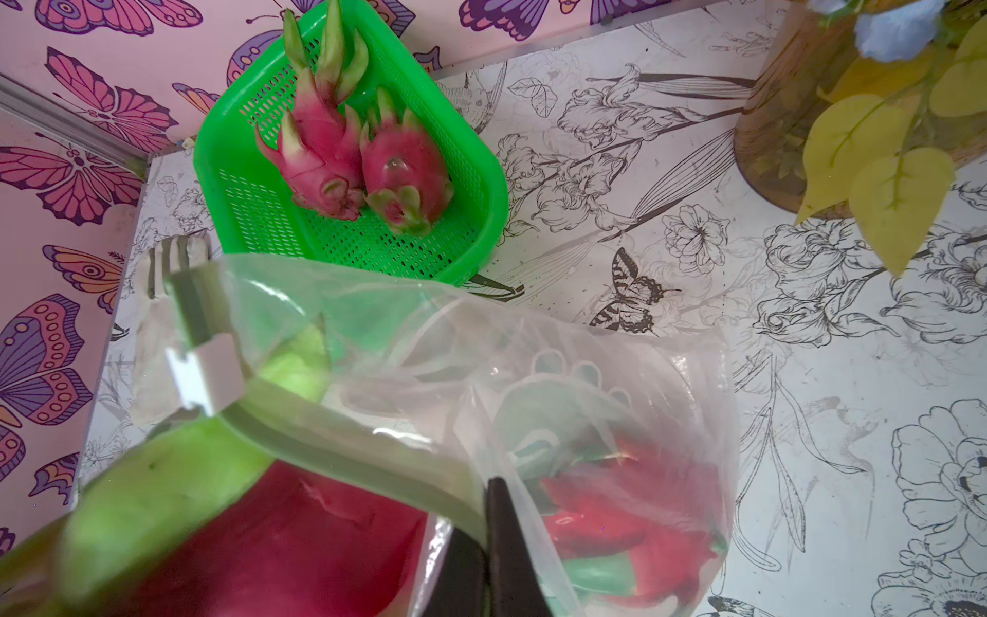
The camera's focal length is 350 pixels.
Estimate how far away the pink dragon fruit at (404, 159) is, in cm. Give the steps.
Actual size: about 7.7 cm
Edges: (366, 187), (432, 140)
Apparent size = sqrt((432 - 366)^2 + (187 - 140)^2) = 81 px
Depth = focal length * actual size / apparent size = 350 * 7.7 / 81 = 33.3 cm
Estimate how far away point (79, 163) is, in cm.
58.3
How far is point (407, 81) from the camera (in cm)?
34.7
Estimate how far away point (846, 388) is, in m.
0.268
